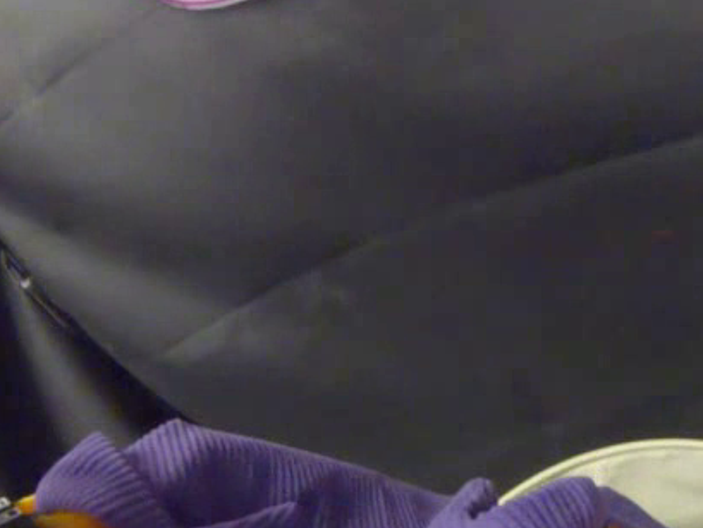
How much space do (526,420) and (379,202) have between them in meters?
0.37

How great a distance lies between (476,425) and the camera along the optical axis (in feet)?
2.19

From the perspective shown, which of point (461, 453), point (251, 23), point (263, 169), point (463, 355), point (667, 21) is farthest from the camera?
point (461, 453)

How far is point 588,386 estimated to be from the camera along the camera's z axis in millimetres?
606

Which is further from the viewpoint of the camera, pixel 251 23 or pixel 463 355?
pixel 463 355

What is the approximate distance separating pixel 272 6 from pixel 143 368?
0.47 meters

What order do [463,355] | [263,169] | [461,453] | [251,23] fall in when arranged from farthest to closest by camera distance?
1. [461,453]
2. [463,355]
3. [263,169]
4. [251,23]

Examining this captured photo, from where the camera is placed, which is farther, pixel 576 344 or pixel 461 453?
pixel 461 453

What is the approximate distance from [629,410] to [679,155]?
39.6 centimetres

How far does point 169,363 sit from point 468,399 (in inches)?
14.69

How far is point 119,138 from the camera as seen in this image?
1.716ft

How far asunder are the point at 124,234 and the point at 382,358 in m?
0.33

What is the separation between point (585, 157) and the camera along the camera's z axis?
0.46m

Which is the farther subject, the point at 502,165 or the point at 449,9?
the point at 502,165

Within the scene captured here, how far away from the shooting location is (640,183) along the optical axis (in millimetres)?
453

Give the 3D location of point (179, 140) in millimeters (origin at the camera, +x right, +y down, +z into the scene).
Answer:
(-183, -138, 531)

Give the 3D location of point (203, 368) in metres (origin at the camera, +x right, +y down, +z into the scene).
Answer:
(-0.188, 0.134, 0.653)

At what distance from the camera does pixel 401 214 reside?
0.53 m

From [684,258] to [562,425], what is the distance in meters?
0.31

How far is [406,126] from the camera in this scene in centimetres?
48.0

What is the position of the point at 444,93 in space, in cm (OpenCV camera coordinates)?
(7.0, -16.6, 45.6)

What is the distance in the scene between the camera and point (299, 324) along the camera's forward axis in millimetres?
613

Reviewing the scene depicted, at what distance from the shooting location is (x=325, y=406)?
2.239 feet
